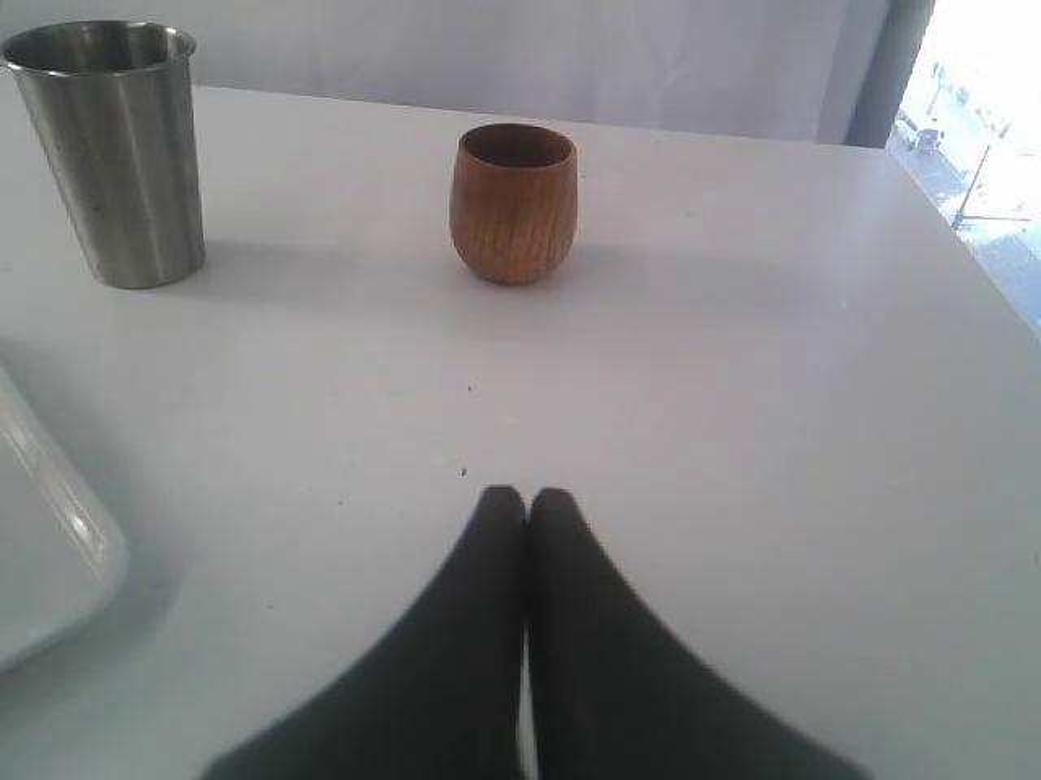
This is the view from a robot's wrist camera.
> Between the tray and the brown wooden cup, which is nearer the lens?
tray
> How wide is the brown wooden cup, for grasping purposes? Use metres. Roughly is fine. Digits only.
0.07
